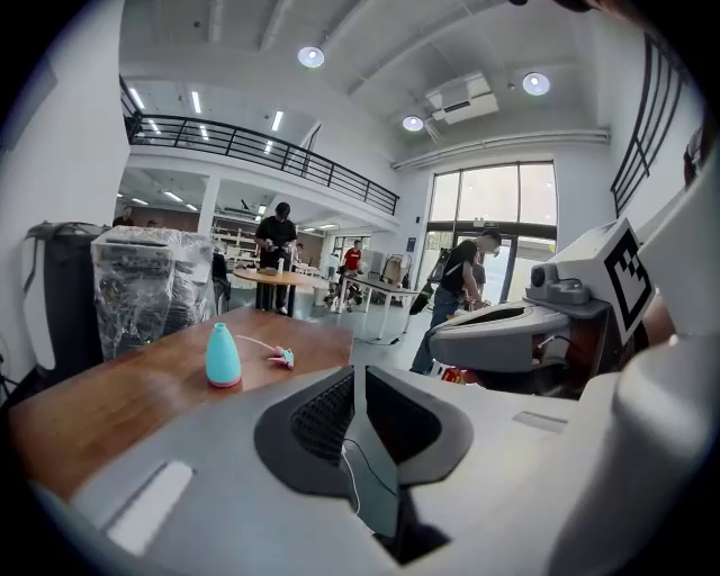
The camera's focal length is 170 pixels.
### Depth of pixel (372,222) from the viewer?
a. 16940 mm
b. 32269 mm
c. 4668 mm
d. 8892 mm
c. 4668 mm

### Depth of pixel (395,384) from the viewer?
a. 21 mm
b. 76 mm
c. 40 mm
b. 76 mm

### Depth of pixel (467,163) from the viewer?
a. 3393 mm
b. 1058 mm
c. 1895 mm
a. 3393 mm

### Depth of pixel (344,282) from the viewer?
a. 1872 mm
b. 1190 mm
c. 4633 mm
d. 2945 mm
d. 2945 mm

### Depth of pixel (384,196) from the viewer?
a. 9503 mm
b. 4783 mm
b. 4783 mm

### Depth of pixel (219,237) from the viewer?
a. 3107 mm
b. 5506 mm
a. 3107 mm

